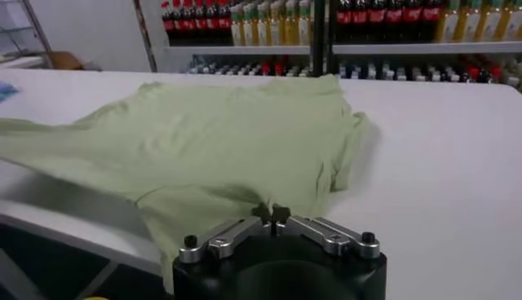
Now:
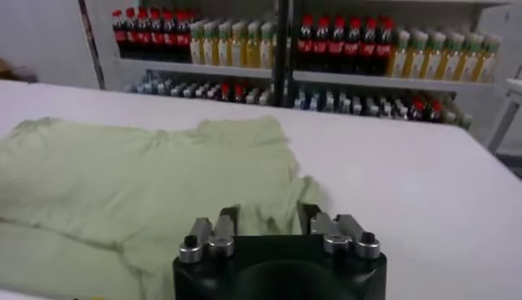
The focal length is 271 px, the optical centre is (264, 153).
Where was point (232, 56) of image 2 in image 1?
[271, 35]
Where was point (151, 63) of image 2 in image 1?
[196, 49]
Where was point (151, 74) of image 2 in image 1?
[197, 59]
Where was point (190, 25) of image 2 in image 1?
[230, 8]
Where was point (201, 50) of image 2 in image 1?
[242, 31]
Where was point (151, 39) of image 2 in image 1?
[195, 25]
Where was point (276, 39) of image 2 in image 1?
[313, 14]
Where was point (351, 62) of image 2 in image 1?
[395, 30]
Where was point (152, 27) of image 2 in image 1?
[196, 14]
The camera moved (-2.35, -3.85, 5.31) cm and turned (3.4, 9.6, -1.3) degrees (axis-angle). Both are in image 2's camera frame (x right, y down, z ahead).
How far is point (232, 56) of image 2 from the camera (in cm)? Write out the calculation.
Same point in image 1: (271, 35)
Lens distortion: small
Without the rotation = (271, 35) rotated by (-3.4, -9.6, 1.3) degrees = (228, 52)
Disparity in x = 228 - 232 = -4 px, too small to triangulate
Depth ≈ 136.1 cm
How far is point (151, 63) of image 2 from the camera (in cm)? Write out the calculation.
Same point in image 1: (196, 49)
Lens distortion: small
Without the rotation = (196, 49) rotated by (-3.4, -9.6, 1.3) degrees = (150, 60)
Disparity in y = 60 - 63 = -3 px, too small to triangulate
Depth ≈ 142.7 cm
